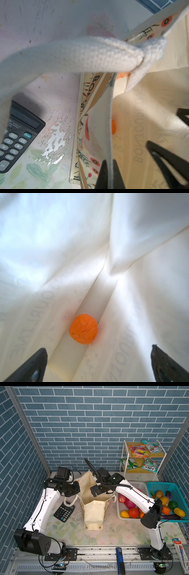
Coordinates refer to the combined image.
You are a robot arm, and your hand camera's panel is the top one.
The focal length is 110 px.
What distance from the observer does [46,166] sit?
12.04 inches

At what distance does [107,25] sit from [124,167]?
0.40m

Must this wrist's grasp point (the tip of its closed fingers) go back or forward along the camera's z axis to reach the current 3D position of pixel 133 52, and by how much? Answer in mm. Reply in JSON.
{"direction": "back", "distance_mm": 33}

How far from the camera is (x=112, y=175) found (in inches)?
2.69

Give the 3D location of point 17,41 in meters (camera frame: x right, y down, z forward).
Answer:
(-0.178, -0.116, 0.288)

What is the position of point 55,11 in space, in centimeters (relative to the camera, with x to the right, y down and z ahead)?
(-10.0, -20.7, 31.4)

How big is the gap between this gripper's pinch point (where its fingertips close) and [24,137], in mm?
253

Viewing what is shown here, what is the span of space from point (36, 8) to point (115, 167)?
1.221ft

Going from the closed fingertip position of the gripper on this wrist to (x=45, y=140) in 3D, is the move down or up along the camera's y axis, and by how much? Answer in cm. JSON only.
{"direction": "down", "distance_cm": 6.3}

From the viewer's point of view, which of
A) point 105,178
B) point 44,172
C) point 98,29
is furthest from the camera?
point 98,29

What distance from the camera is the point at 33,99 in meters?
0.30

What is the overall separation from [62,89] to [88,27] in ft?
0.64

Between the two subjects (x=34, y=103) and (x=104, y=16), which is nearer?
(x=34, y=103)

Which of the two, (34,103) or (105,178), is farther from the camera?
(34,103)

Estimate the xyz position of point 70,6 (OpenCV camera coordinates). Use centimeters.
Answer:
(-6.4, -23.3, 32.6)

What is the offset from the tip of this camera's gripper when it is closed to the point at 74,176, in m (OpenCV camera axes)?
(-0.075, 0.181, 0.237)

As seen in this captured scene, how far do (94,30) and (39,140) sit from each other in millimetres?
339

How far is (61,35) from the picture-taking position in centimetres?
31.8

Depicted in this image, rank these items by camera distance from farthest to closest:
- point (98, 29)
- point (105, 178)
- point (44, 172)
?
point (98, 29)
point (44, 172)
point (105, 178)

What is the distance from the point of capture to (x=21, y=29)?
29.0cm

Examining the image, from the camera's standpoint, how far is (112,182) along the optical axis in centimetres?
6.4

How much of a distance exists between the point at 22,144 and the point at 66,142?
0.10 meters

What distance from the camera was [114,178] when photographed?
0.07 meters

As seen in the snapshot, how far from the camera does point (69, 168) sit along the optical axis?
0.32 m

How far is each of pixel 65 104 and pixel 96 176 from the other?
0.715 ft

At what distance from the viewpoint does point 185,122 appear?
0.14 metres
